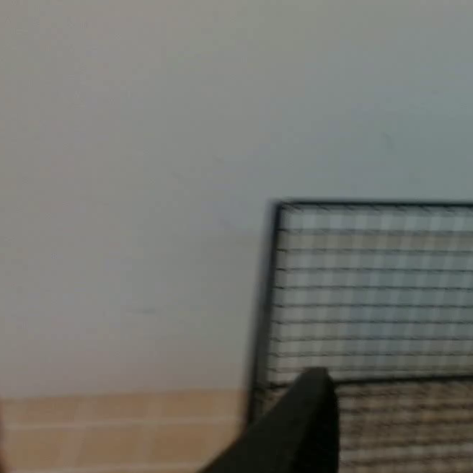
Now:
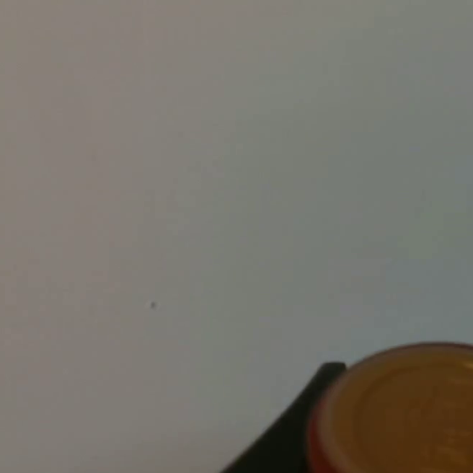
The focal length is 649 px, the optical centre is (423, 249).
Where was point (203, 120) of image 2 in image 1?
out of view
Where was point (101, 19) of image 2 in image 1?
out of view
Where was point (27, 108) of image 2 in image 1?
out of view
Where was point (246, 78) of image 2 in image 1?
out of view
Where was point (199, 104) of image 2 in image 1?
out of view
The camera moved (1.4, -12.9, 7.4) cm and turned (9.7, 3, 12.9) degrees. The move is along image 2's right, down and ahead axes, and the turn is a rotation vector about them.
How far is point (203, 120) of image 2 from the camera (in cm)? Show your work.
Match in image 1: out of view, so can't triangulate
Estimated depth ≈ 25.6 cm
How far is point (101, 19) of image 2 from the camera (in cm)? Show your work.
Match in image 1: out of view, so can't triangulate
Estimated depth ≈ 23.5 cm
